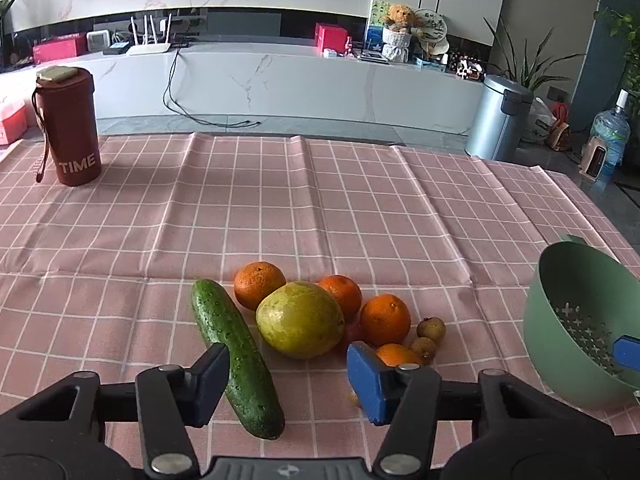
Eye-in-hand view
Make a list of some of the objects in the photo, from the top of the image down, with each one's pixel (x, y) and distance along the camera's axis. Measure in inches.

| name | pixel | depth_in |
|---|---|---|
| brown teddy bear | [399, 18] | 61.9 |
| gray trash can | [503, 109] | 55.5 |
| orange fruit | [255, 281] | 13.2 |
| orange fruit | [348, 295] | 13.3 |
| orange fruit | [385, 319] | 12.6 |
| yellow-green pomelo | [301, 320] | 11.3 |
| small brown longan | [434, 328] | 12.9 |
| small brown longan | [425, 347] | 12.2 |
| orange fruit | [393, 355] | 11.3 |
| green cucumber | [250, 390] | 10.2 |

